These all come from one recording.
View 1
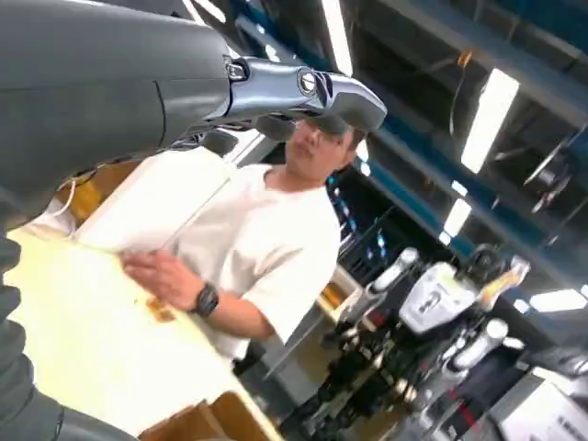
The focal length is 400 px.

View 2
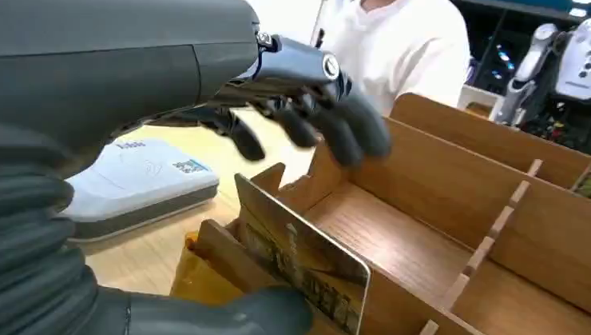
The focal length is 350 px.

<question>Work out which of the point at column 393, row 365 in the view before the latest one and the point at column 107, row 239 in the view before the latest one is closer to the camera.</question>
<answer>point at column 107, row 239 in the view before the latest one</answer>
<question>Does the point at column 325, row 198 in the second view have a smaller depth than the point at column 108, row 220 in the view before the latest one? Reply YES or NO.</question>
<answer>YES.</answer>
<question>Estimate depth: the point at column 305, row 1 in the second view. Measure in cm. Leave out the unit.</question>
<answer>62.4</answer>
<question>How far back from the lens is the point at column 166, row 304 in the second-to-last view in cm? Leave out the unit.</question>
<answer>67.9</answer>
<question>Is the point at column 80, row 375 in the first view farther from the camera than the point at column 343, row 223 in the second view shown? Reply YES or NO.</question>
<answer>YES.</answer>
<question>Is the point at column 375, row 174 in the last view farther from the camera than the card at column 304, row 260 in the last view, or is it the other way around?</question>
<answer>point at column 375, row 174 in the last view</answer>
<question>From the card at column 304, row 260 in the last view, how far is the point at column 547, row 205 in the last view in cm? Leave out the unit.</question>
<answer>13.7</answer>
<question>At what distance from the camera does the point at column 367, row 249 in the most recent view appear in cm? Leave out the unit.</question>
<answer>18.7</answer>
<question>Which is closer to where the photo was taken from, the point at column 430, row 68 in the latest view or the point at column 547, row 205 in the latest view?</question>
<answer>point at column 547, row 205 in the latest view</answer>
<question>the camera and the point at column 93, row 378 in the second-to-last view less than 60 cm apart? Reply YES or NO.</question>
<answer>YES.</answer>
